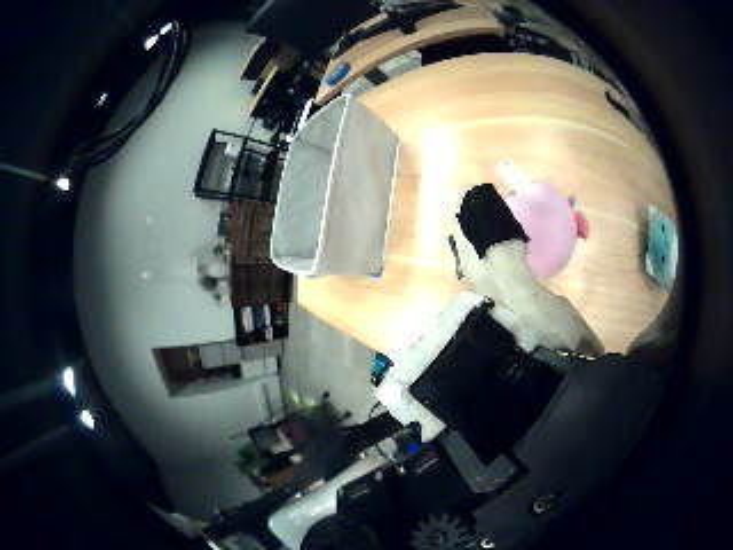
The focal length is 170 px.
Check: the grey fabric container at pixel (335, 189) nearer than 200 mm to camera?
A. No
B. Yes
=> A
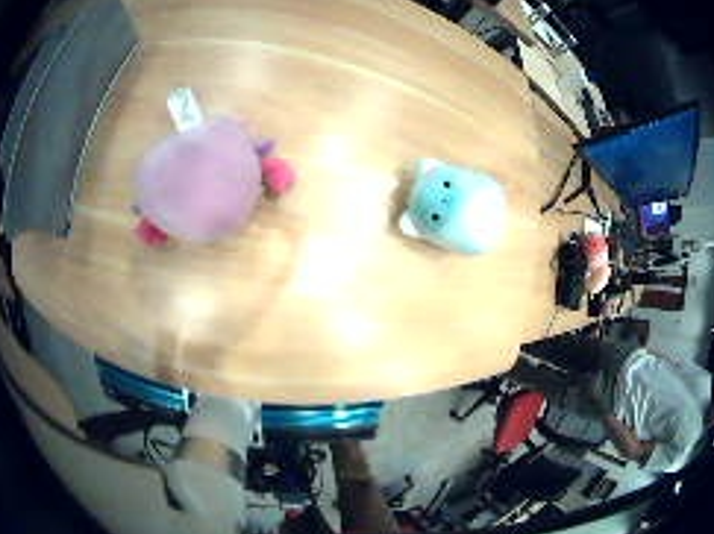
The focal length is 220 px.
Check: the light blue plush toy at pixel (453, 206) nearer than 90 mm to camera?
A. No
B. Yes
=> A
